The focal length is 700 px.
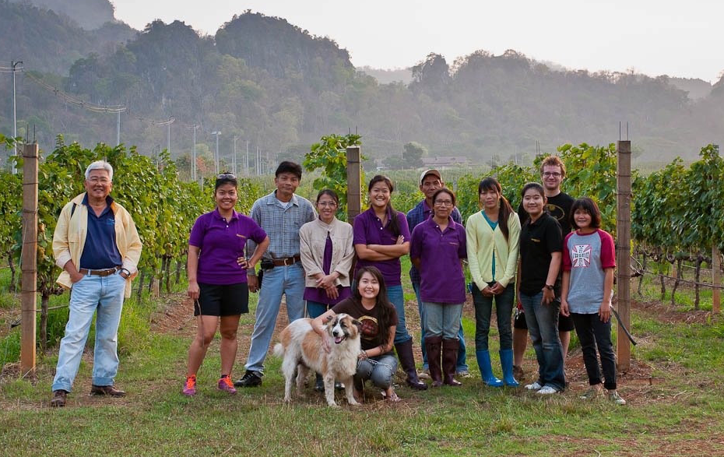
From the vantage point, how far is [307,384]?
5939 mm

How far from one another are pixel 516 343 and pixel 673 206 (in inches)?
243

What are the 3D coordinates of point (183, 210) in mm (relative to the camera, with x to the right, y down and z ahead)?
(-3382, -339, 13308)

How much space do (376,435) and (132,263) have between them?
2.53 m

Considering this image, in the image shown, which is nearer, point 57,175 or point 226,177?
point 226,177

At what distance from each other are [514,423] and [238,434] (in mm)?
1709

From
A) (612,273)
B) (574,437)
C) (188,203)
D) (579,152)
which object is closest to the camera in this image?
(574,437)

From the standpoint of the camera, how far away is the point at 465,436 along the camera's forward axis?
426 cm

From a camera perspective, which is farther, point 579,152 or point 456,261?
point 579,152

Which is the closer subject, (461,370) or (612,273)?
(612,273)

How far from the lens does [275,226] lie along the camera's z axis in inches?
231

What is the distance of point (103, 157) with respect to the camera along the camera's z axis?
850cm

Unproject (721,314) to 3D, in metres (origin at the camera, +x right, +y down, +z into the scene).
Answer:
(4.75, 1.13, 9.37)

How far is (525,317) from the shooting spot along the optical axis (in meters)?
5.69

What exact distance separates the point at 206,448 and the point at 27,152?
3.47 m

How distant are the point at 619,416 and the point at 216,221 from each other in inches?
129

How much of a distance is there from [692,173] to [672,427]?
7.02 m

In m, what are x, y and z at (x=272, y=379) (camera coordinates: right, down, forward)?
(-0.78, 1.33, 6.19)

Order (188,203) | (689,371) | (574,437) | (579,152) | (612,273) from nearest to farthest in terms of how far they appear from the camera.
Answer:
1. (574,437)
2. (612,273)
3. (689,371)
4. (579,152)
5. (188,203)

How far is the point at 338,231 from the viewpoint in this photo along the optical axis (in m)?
5.66

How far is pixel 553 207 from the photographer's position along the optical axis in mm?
5624

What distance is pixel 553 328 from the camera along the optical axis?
5360 mm

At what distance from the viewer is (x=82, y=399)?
5414 mm
